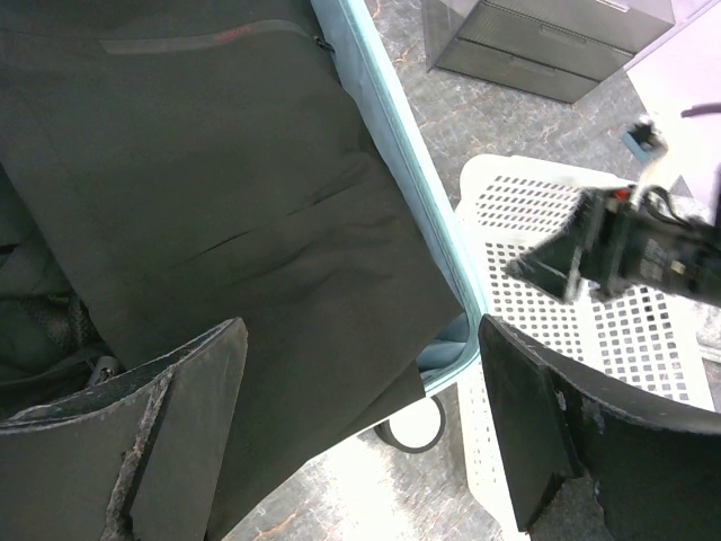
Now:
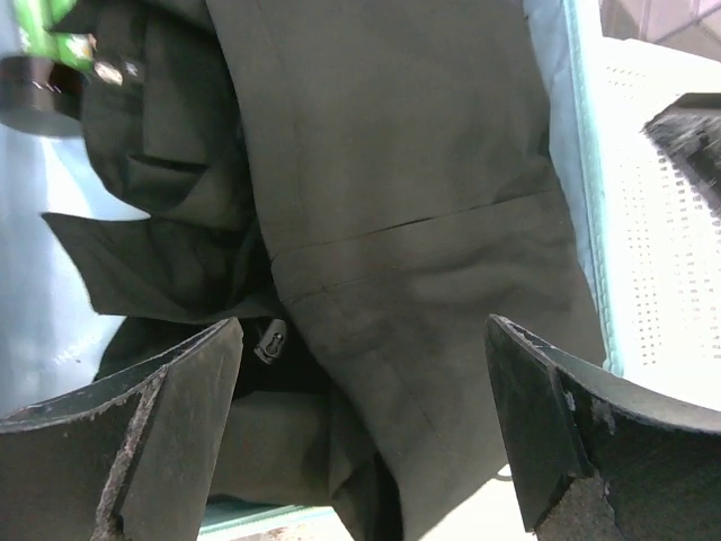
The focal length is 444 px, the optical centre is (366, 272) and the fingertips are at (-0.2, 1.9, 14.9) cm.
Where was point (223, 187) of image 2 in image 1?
[35, 257]
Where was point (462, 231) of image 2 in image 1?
[283, 236]
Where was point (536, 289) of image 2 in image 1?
[361, 267]
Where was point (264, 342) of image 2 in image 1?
[93, 378]
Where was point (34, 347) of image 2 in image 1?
out of view
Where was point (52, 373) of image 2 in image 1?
out of view
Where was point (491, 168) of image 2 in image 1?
[304, 175]
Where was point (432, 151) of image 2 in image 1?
[234, 175]
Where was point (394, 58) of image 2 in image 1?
[174, 107]
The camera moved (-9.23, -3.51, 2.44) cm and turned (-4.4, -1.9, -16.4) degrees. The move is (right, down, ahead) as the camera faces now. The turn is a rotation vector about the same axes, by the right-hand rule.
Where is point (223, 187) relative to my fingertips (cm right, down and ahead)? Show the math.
Same point in image 1: (35, 257)
Lens distortion: small
With the camera's turn undone = (35, 257) rotated by (4.4, 1.9, 16.4) degrees = (75, 134)
Parallax in x = 75 - 223 = -148 px
Pixels from centre = 75 - 366 = -291 px
Depth = (focal length * move right - pixels from centre * move ahead) / parallax = (444 * (-9.23) - (-291) * 2.44) / (-148) = (-4098.12 - (-710.04)) / (-148) = -3388.08 / (-148) = 22.9 cm
Right of the camera = (x - centre x) * depth / focal length = (223 - 366) * 22.9 / 444 = -7.4 cm
Down from the camera = (y - centre y) * depth / focal length = (187 - 272) * 22.9 / 444 = -4.4 cm
From the fingertips = (right, down, depth) - fingertips = (-7.4, -4.4, 22.9) - (-0.2, 1.9, 14.9) = (-7.2, -6.3, 8.0) cm
Between the fingers? no
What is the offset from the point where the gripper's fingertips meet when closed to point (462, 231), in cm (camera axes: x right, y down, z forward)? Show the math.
Same point in image 1: (283, 236)
Lens distortion: small
With the camera's turn undone = (283, 236) rotated by (4.4, 1.9, 16.4) degrees = (316, 182)
Parallax in x = 316 - 462 = -146 px
Pixels from centre = 316 - 366 = -50 px
Depth = (focal length * move right - pixels from centre * move ahead) / parallax = (444 * (-9.23) - (-50) * 2.44) / (-146) = (-4098.12 - (-122)) / (-146) = -3976.12 / (-146) = 27.2 cm
Right of the camera = (x - centre x) * depth / focal length = (462 - 366) * 27.2 / 444 = 5.9 cm
Down from the camera = (y - centre y) * depth / focal length = (231 - 272) * 27.2 / 444 = -2.5 cm
From the fingertips = (right, down, depth) - fingertips = (5.9, -2.5, 27.2) - (-0.2, 1.9, 14.9) = (6.1, -4.4, 12.3) cm
Between the fingers? no
